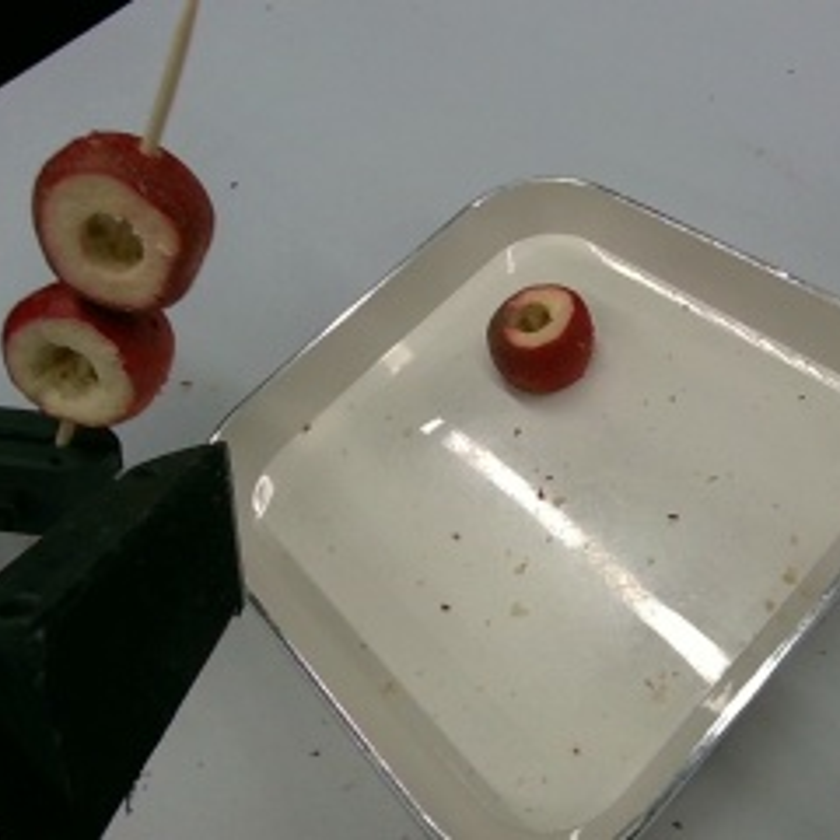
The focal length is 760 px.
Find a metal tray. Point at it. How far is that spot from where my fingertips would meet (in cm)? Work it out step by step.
Where the fingertips would meet: at (562, 477), depth: about 11.2 cm
Metal tray: at (547, 568), depth: about 18.4 cm
Forward = object depth - fingertip depth = 18.4 - 11.2 = 7.2 cm
Right of the fingertips: about 0.2 cm
Down from the fingertips: about 2.7 cm
Distance = sqrt(forward^2 + right^2 + down^2) = sqrt(7.2^2 + 0.2^2 + 2.7^2) = 7.7 cm
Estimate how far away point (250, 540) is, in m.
0.210
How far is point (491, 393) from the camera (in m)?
0.216
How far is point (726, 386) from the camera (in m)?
0.198
